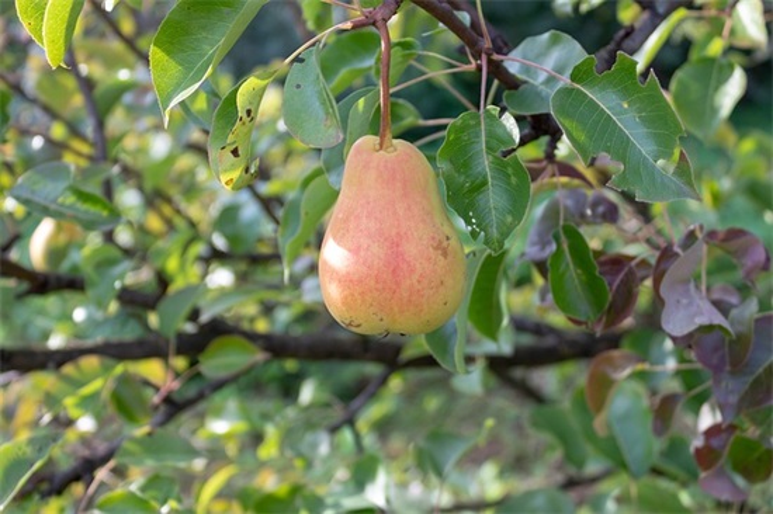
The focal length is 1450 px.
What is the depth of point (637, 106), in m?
0.681
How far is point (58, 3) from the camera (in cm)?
64.8
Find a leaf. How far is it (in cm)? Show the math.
Pixel: (626, 129)
Edges: (572, 72), (689, 197)
Size in pixels = √((689 - 572)² + (197 - 72)²) = 171 px
Real size ≈ 8.0 cm
Depth = focal length × real size / size in pixels = 1450 × 8.0 / 171 = 67.8 cm
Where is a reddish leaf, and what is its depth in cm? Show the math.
Pixel: (687, 297)
Edges: (682, 254), (692, 330)
Size in pixels = √((692 - 682)² + (330 - 254)²) = 77 px
Real size ≈ 4.0 cm
Depth = focal length × real size / size in pixels = 1450 × 4.0 / 77 = 75.3 cm
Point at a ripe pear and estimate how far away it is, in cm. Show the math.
Pixel: (391, 245)
Edges: (377, 138), (397, 332)
Size in pixels = √((397 - 377)² + (332 - 138)²) = 195 px
Real size ≈ 8.7 cm
Depth = focal length × real size / size in pixels = 1450 × 8.7 / 195 = 64.7 cm
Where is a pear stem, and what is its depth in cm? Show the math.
Pixel: (385, 87)
Edges: (382, 18), (385, 150)
Size in pixels = √((385 - 382)² + (150 - 18)²) = 132 px
Real size ≈ 6.1 cm
Depth = focal length × real size / size in pixels = 1450 × 6.1 / 132 = 67.0 cm
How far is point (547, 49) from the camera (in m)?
0.765
